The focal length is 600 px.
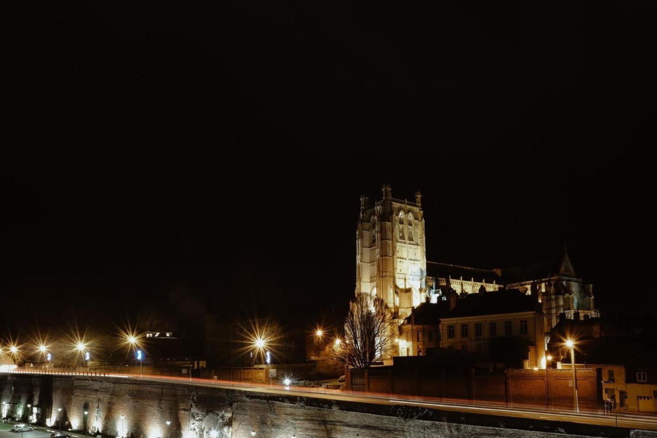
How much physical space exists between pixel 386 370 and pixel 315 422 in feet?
38.9

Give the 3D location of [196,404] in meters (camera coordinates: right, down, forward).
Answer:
(-8.55, 12.03, 39.03)

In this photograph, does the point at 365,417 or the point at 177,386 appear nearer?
the point at 365,417

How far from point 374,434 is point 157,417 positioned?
20401mm

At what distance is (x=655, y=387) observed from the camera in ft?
121

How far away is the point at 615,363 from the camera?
40281 millimetres

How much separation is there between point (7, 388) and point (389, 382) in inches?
1740

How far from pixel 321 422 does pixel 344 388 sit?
14.5m

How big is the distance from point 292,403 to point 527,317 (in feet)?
95.1

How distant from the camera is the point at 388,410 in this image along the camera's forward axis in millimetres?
28312

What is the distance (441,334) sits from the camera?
2504 inches

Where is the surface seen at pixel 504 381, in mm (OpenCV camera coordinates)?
(10286, 9493, 35062)

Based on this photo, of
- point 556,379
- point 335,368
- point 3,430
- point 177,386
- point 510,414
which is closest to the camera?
point 510,414

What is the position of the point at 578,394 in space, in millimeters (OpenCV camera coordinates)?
(13504, 9465, 32500)

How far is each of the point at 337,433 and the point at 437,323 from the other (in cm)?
4029

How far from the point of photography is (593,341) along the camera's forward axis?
153 ft

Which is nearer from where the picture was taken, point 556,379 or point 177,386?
point 556,379

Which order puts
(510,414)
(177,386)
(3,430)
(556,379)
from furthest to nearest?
(3,430)
(177,386)
(556,379)
(510,414)

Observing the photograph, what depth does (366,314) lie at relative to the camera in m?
73.4

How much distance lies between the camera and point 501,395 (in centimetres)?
3497

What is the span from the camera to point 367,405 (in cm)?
2931

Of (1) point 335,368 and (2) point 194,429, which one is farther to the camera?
(1) point 335,368

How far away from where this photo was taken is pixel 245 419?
1400 inches
